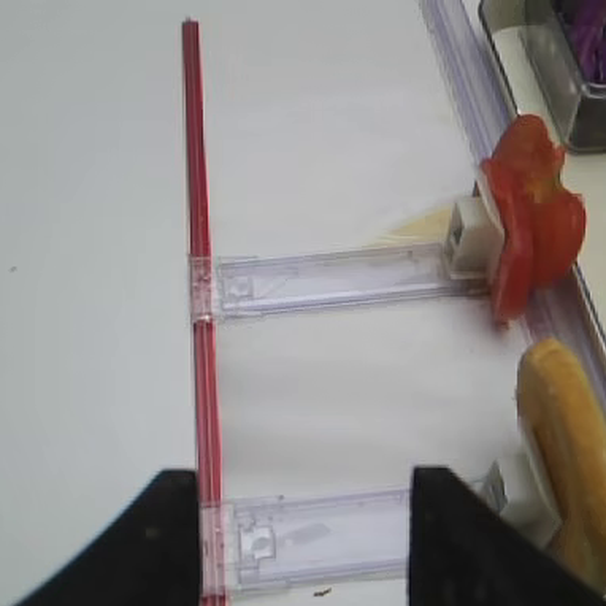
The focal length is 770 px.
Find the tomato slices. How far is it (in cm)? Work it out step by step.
Position in the image: (532, 214)
Edge pixels: (500, 220), (585, 212)
Size in the image = √((585 - 500)² + (220 - 212)²) = 85 px
Real size ≈ 3.7 cm
Distance from the camera = focal length × real size / size in the image = 770 × 3.7 / 85 = 33.5 cm
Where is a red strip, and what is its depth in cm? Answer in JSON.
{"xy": [200, 318], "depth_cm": 39.5}
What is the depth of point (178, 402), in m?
0.369
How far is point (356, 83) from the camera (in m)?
0.490
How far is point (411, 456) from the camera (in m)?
0.351
